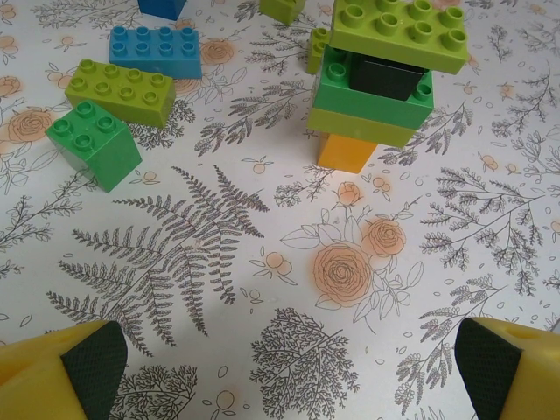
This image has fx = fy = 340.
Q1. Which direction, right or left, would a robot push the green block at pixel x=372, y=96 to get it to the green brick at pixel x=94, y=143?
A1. left

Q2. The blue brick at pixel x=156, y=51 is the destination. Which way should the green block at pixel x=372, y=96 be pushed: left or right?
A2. left

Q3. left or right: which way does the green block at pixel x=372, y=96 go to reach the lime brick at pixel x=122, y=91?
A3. left

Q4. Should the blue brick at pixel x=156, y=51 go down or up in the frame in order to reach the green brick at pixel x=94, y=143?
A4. down

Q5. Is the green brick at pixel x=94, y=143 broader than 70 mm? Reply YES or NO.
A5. NO

